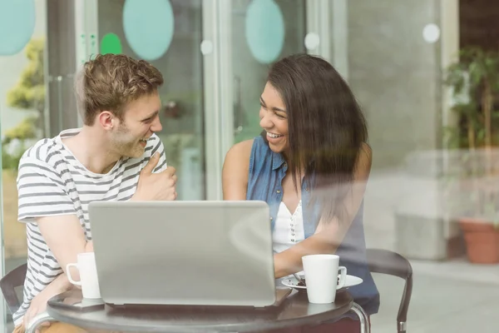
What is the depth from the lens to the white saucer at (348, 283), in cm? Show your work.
Edges: (282, 284), (362, 281)
Actual span parallel to the image plane ~ 16.7 cm
Span in the image = sqrt((362 - 282)**2 + (284 - 281)**2) = 80 px
Focal length ~ 1350 px
Distance = focal length * actual span / span in the image = 1350 * 16.7 / 80 = 281.8 cm
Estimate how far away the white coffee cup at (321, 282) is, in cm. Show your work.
Edges: (324, 254), (324, 303)
Actual span parallel to the image plane ~ 9.6 cm
Span in the image = 303 - 254 = 49 px
Distance = focal length * actual span / span in the image = 1350 * 9.6 / 49 = 264.5 cm
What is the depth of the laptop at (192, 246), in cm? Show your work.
Edges: (95, 252), (273, 252)
Actual span parallel to the image plane ~ 34.5 cm
Span in the image = 273 - 95 = 178 px
Distance = focal length * actual span / span in the image = 1350 * 34.5 / 178 = 261.7 cm
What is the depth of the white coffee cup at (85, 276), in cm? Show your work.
Edges: (79, 253), (86, 298)
Actual span parallel to the image plane ~ 9.2 cm
Span in the image = sqrt((86 - 79)**2 + (298 - 253)**2) = 46 px
Distance = focal length * actual span / span in the image = 1350 * 9.2 / 46 = 270.0 cm
